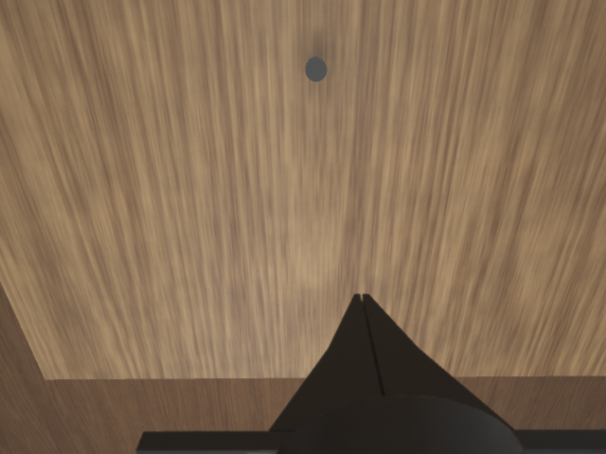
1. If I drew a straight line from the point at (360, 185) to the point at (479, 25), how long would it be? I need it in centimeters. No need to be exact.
Around 17 centimetres.
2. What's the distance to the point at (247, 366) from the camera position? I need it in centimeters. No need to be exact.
Around 50 centimetres.
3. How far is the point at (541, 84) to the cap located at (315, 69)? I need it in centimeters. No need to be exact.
Around 20 centimetres.
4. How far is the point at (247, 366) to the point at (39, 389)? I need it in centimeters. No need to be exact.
Around 194 centimetres.
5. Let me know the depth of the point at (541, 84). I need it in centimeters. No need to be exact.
Around 34 centimetres.
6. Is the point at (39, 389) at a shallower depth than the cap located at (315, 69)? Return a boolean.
False
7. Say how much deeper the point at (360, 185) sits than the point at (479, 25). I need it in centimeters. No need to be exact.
Around 7 centimetres.
